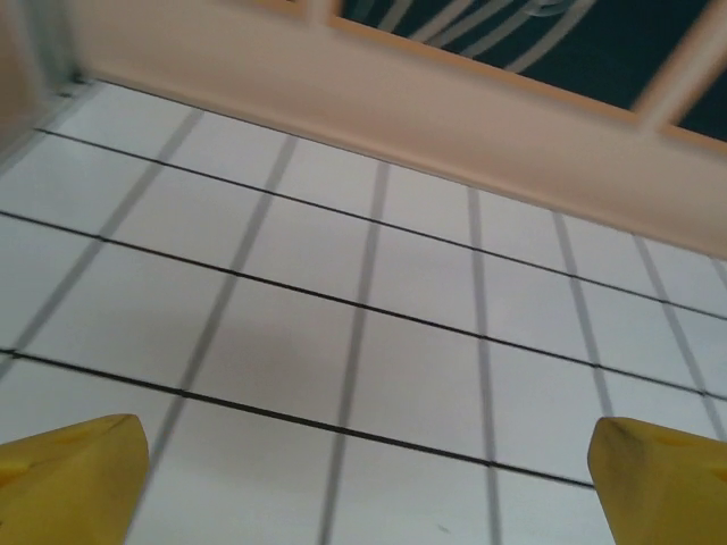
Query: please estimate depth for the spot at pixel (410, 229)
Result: Its depth is about 42.1 cm.
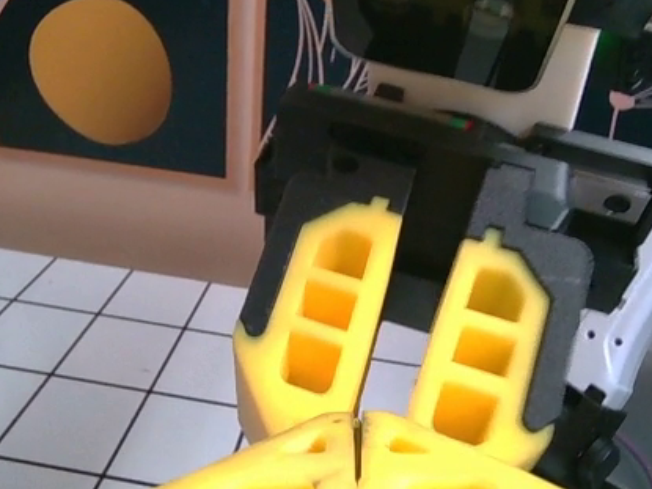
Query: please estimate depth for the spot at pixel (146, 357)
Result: Its depth is about 65.0 cm.
